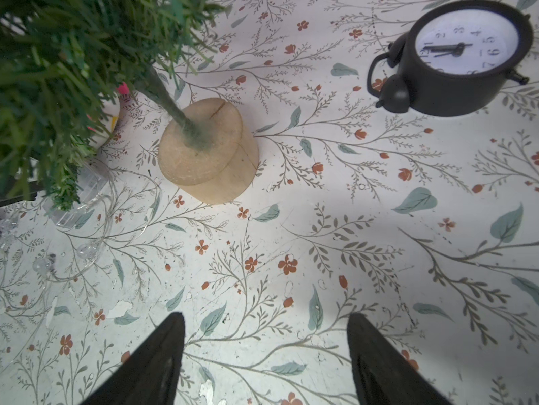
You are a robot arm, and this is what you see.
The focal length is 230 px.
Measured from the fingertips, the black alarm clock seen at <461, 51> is 0.258 metres away.
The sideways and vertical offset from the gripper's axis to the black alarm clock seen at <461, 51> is 0.167 metres right and 0.107 metres up.
